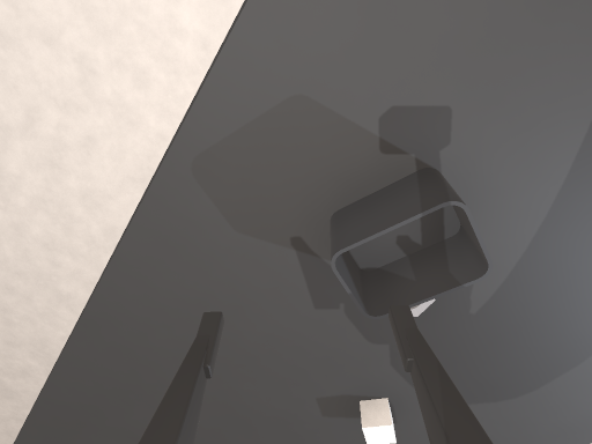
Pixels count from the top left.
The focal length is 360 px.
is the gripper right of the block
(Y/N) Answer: N
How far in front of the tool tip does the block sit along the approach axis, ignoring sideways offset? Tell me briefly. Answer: Still 9.9cm.
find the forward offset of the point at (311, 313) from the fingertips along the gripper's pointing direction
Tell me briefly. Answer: Roughly 13.4cm.
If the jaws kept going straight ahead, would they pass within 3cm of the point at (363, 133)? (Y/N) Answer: N
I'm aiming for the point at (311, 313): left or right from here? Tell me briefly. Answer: Right.
